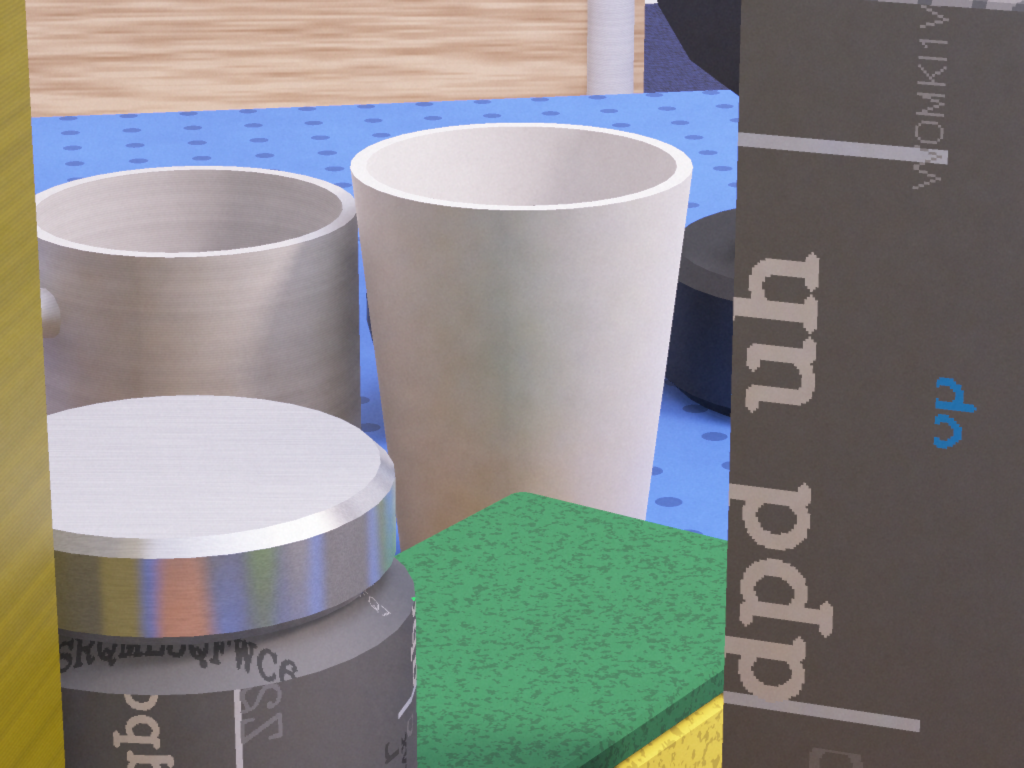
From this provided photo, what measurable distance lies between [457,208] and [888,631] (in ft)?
0.569

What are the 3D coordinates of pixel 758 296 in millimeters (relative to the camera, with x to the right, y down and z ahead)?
(33, -12, 407)

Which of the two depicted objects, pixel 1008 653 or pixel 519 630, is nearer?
pixel 1008 653

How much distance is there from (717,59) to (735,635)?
0.309 metres

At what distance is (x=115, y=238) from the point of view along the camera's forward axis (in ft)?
2.091

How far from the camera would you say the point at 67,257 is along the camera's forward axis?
584mm

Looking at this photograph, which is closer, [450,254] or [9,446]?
[9,446]

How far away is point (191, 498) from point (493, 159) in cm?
23.0

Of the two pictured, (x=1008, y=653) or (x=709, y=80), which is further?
(x=709, y=80)

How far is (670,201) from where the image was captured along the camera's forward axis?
577 millimetres

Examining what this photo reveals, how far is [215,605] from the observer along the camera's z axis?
0.392m

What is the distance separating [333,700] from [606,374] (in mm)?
188

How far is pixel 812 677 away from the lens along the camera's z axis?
0.421 meters

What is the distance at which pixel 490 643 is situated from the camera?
0.502 m

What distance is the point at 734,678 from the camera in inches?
16.75

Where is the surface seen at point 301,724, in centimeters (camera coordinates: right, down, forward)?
(-2.8, 4.5, 39.9)

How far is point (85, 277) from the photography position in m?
0.583

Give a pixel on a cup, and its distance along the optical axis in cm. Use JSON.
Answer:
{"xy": [519, 312], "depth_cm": 56.9}
